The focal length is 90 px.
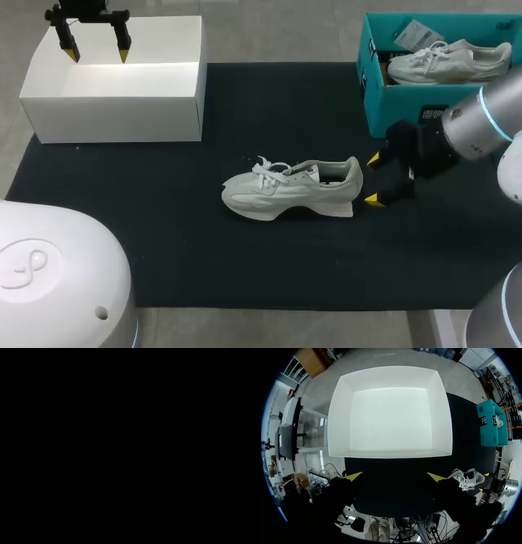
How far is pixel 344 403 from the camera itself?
0.964 feet

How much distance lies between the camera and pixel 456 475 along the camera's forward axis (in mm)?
334

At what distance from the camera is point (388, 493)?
35.8 cm

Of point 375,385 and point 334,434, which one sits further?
point 375,385

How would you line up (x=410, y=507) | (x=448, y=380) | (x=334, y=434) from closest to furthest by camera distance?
1. (x=334, y=434)
2. (x=410, y=507)
3. (x=448, y=380)

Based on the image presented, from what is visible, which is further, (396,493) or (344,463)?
(344,463)

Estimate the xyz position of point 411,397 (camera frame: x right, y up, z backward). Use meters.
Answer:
(0.083, 0.209, -0.343)

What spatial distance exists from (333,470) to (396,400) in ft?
4.823

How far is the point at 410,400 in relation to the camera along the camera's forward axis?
13.51 inches

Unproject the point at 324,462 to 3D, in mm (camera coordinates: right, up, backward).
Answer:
(-1261, -332, -1163)

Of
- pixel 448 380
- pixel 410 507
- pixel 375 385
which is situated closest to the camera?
pixel 375 385

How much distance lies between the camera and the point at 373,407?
34.7 centimetres

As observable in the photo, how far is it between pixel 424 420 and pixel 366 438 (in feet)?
0.865

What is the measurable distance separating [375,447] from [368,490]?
0.698 ft

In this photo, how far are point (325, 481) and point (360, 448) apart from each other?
1455 millimetres

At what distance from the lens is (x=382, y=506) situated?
36.0 cm

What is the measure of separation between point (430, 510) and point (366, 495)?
374 millimetres

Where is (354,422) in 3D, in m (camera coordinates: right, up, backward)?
(-0.172, 0.096, -0.351)

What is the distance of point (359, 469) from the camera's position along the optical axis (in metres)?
0.358

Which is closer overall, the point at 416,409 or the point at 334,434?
the point at 334,434

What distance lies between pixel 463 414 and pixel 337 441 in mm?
626

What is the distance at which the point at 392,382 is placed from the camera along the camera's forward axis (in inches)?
12.25

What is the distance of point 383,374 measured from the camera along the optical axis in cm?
25.8
